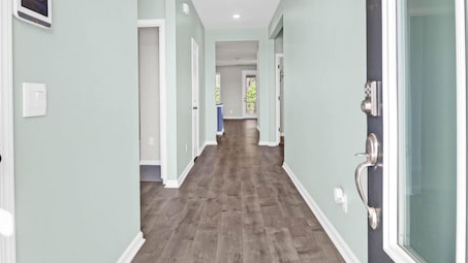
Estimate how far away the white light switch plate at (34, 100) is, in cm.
106.2
